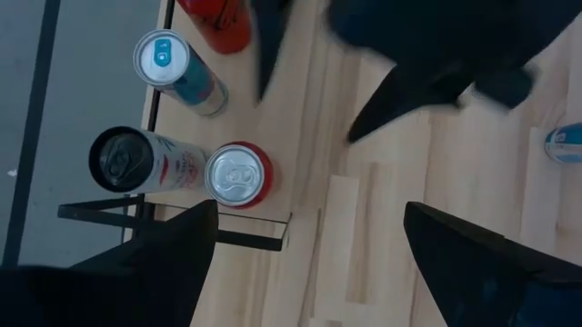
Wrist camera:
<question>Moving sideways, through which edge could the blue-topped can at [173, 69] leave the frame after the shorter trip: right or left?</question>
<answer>left</answer>
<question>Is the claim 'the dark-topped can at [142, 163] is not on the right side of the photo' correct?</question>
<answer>yes</answer>
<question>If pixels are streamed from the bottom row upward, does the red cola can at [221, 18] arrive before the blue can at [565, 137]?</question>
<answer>no</answer>
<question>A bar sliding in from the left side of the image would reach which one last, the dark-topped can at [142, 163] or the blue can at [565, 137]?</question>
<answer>the blue can</answer>
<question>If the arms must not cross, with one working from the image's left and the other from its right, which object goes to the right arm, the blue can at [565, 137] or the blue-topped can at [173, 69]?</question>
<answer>the blue can</answer>
